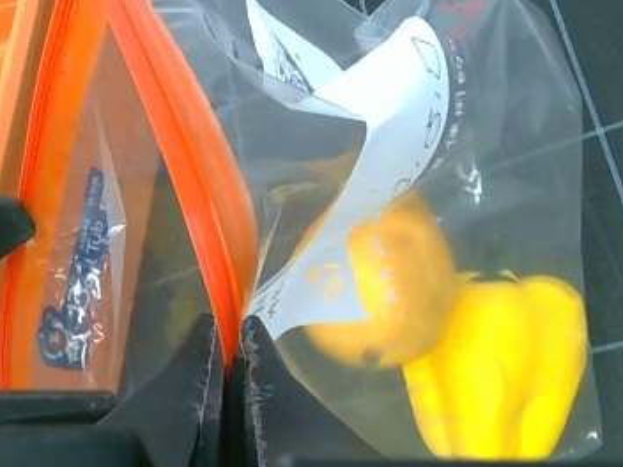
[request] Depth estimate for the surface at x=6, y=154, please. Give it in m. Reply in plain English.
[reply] The surface at x=6, y=154 appears at a camera distance of 0.322 meters.
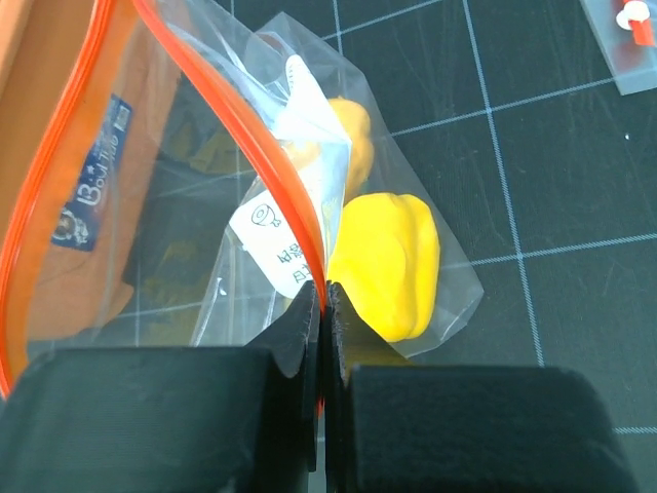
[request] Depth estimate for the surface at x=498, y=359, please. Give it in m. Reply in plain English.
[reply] The surface at x=498, y=359 appears at a camera distance of 0.251 meters.
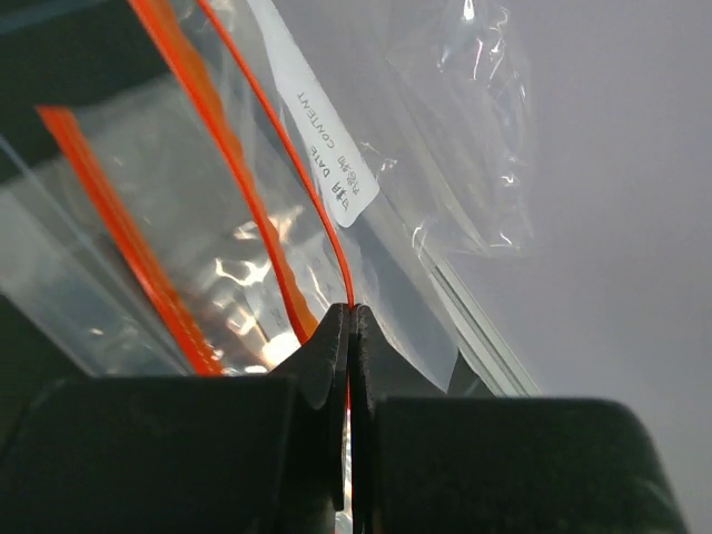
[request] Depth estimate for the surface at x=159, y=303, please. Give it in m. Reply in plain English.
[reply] The surface at x=159, y=303 appears at a camera distance of 0.217 meters.
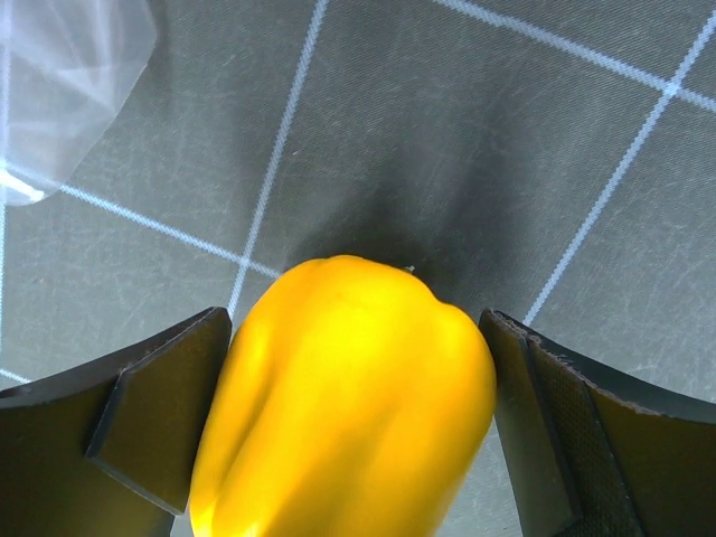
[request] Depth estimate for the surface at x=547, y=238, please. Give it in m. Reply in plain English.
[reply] The surface at x=547, y=238 appears at a camera distance of 0.152 meters.
